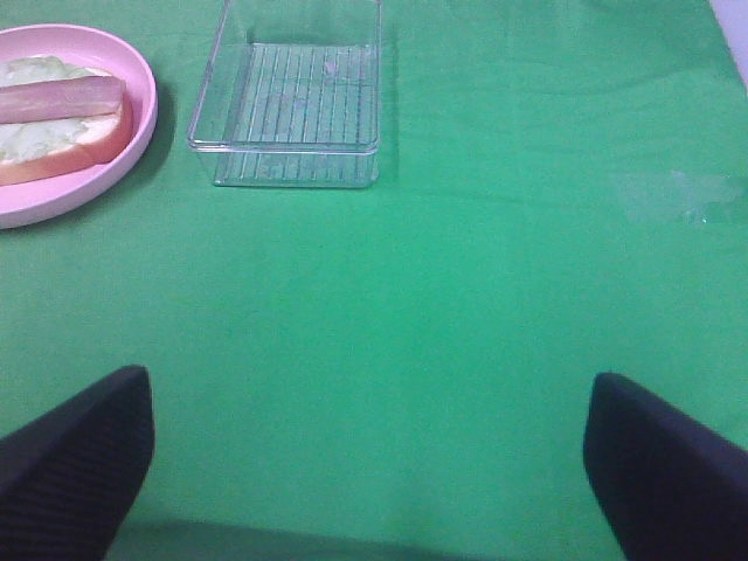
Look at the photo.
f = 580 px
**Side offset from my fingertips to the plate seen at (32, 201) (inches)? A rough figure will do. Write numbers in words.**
nine inches to the left

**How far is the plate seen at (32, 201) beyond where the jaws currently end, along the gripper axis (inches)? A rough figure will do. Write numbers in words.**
twelve inches

